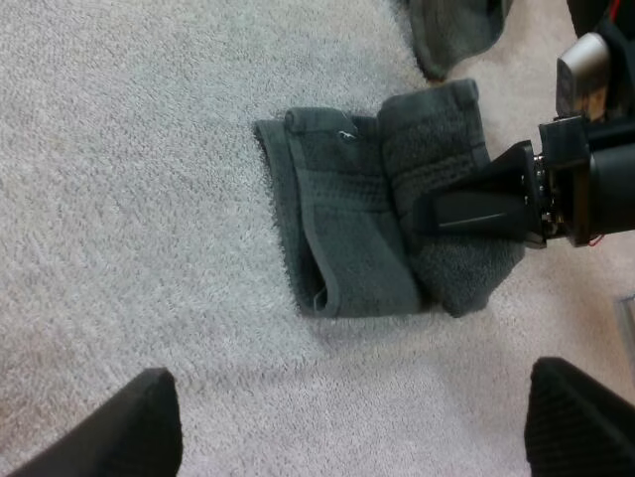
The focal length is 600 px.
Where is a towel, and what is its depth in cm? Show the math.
Pixel: (349, 174)
Opposite edges: (373, 118), (417, 311)
Apparent size = √((417 − 373)² + (311 − 118)²) = 198 px
Actual size ≈ 13.3 cm
Depth = focal length × actual size ÷ apparent size = 600 × 13.3 ÷ 198 = 40.3 cm
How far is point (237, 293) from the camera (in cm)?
32.1
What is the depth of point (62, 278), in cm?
26.8
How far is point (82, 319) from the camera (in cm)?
27.0
